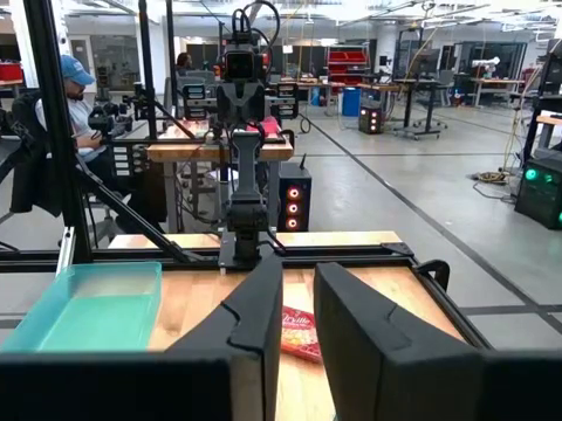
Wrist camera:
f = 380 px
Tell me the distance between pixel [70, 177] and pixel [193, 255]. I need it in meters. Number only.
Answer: 0.299
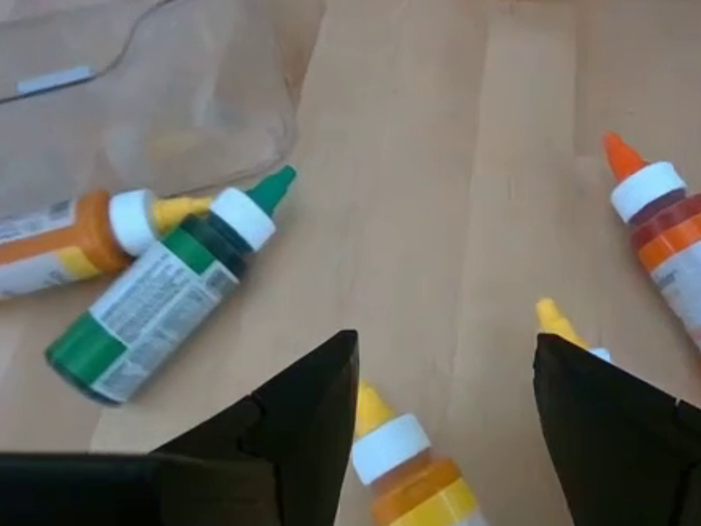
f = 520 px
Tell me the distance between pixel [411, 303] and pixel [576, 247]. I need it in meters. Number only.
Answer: 0.077
